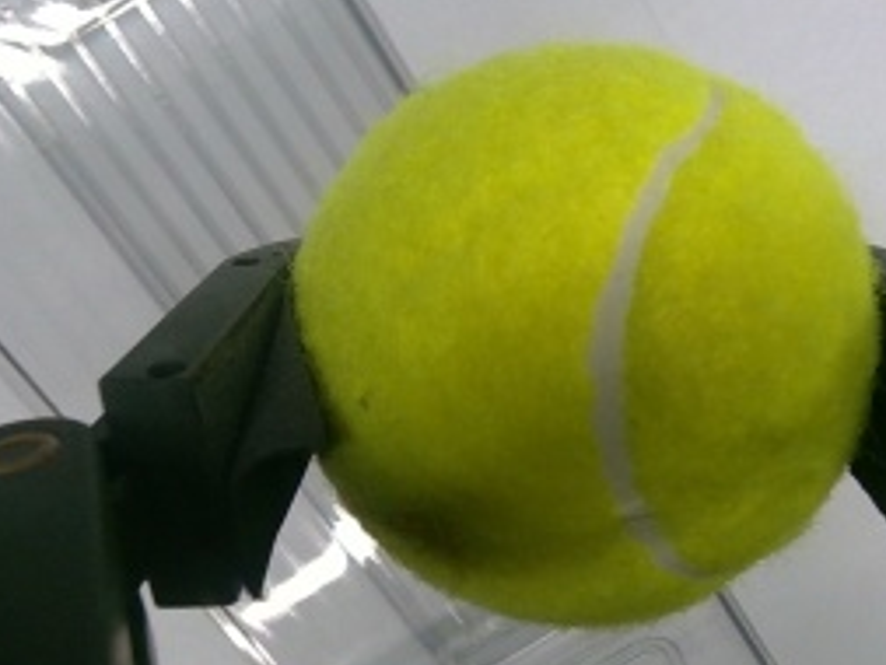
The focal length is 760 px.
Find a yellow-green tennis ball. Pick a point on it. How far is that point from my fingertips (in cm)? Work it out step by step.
Where the fingertips would meet: pixel (566, 307), depth ≈ 10.8 cm
Yellow-green tennis ball: pixel (586, 302), depth ≈ 7.5 cm
Forward = object depth - fingertip depth = 7.5 - 10.8 = -3.3 cm
Right of the fingertips ≈ 0.1 cm
Down from the fingertips ≈ 0.1 cm
Straight-line distance = √(forward² + right² + down²) = √((-3.3)² + 0.1² + 0.1²) = 3.3 cm
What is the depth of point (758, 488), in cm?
8.3
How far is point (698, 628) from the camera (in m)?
0.263
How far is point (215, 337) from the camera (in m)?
0.079
